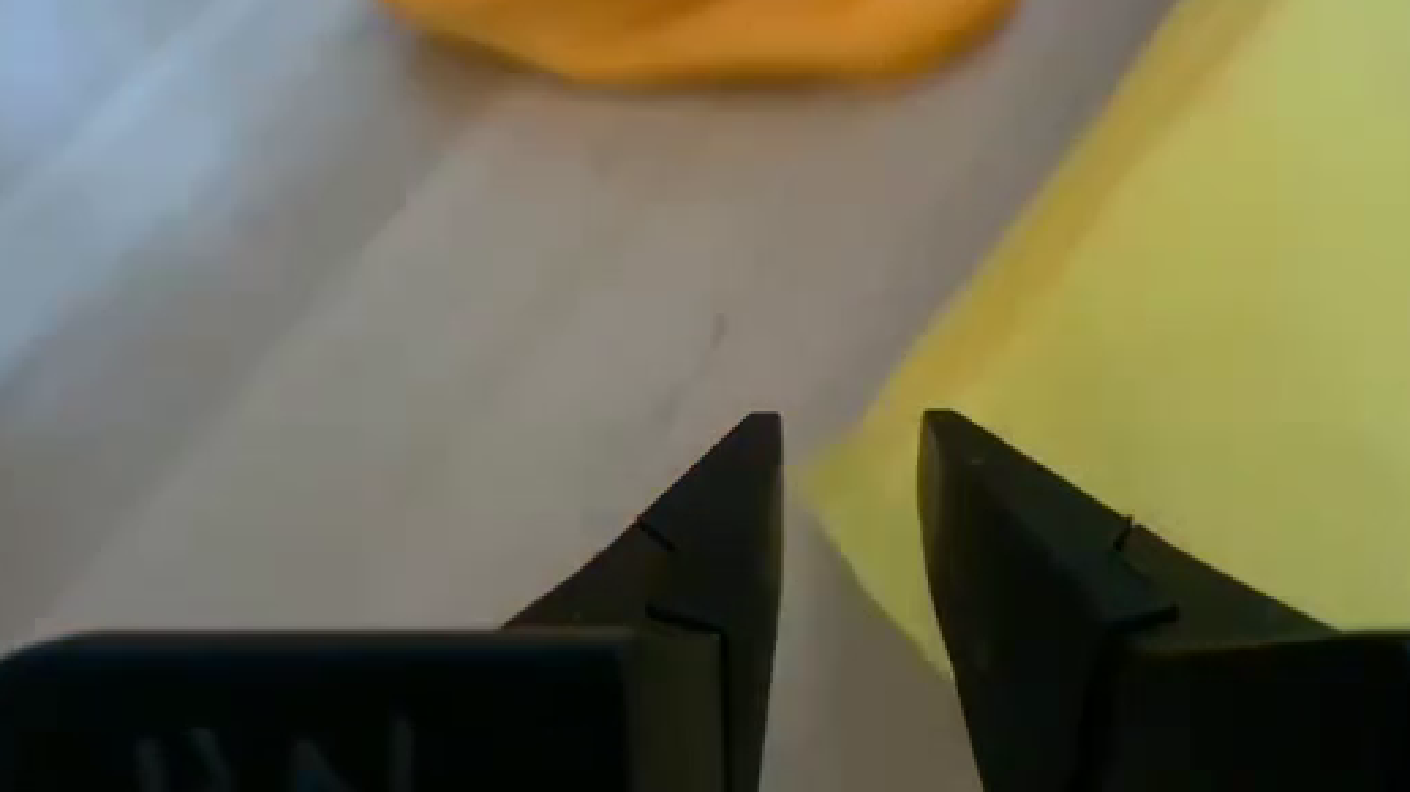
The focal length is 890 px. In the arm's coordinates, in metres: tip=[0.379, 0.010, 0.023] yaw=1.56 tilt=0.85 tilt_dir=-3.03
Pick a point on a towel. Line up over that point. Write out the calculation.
Towel: at (842, 488)
Where the gripper would land: (855, 524)
Error right in the picture ~ -0.002 m
Error up in the picture ~ 0.005 m
Picture right, in the arm's axes = (cos(yaw), sin(yaw)) = (cos(1.56), sin(1.56)) = (0.011, 1.000)
Picture up, in the arm's axes = (-sin(yaw), cos(yaw)) = (-1.000, 0.011)
Move = error right * picture right + error up * picture up = -0.002 * (0.011, 1.000) + 0.005 * (-1.000, 0.011) = (-0.005, -0.002) m
New position = tip + move = (0.379, 0.010) + (-0.005, -0.002) = (0.374, 0.008) m
Distance to move = sqrt((-0.005)**2 + (-0.002)**2) = 0.005 m
Lined up already (within 0.02 m)? 0.005 < 0.02, so yes
